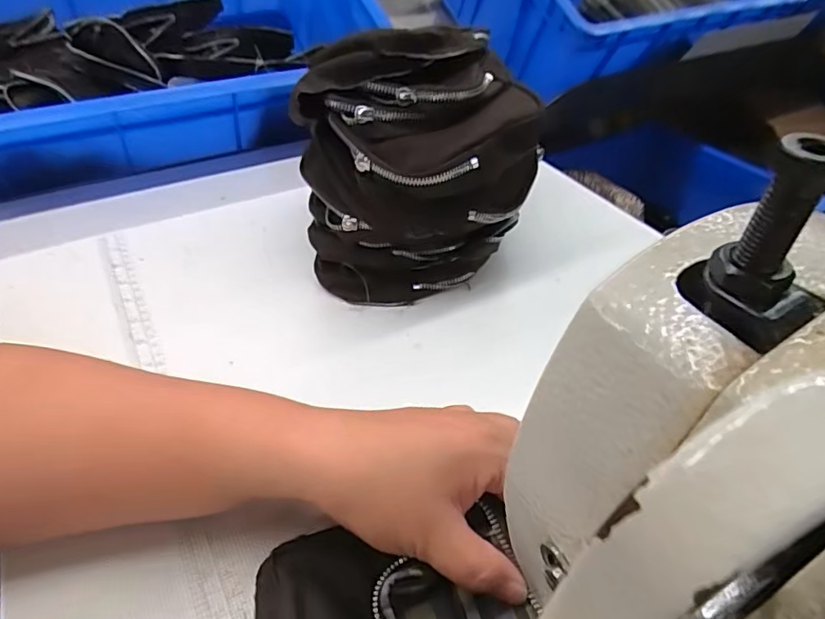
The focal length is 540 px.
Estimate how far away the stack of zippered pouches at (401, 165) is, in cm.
41.5
